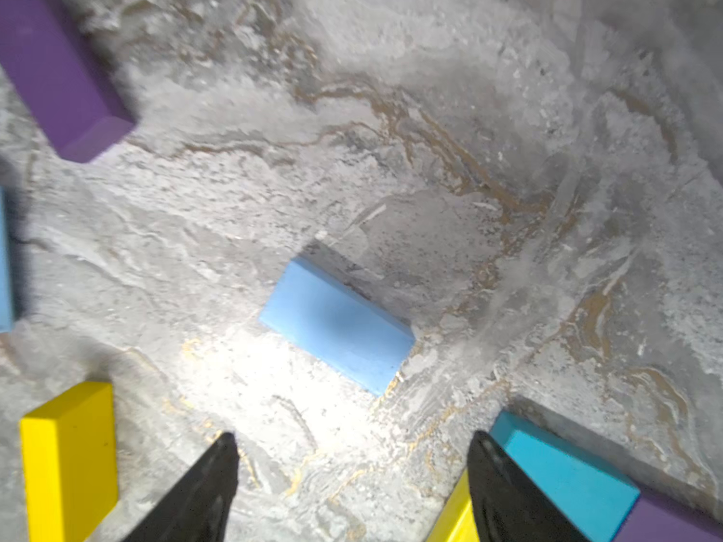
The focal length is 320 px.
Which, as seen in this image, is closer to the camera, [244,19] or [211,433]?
[244,19]

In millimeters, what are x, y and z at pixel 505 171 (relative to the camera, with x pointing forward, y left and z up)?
(140, -62, 40)

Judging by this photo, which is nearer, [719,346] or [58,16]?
[58,16]

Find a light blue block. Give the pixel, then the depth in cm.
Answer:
(339, 325), 13.1 cm

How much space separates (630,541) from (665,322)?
90 millimetres

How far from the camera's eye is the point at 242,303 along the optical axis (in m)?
0.145

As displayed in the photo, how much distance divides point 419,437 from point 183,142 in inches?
6.35

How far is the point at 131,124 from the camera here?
0.133 m

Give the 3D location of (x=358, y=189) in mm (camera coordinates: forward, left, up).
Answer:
(140, 2, 33)

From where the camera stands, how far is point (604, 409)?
0.152 metres

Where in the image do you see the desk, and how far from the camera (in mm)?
(558, 184), 141 mm

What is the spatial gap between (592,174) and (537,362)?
80 millimetres

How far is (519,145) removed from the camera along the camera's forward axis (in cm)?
13.9

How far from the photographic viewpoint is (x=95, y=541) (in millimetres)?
160

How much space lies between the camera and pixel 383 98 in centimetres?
13.6

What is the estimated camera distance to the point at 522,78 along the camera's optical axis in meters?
0.136

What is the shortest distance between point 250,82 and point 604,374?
197 mm

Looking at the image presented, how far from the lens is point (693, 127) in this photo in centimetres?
13.9
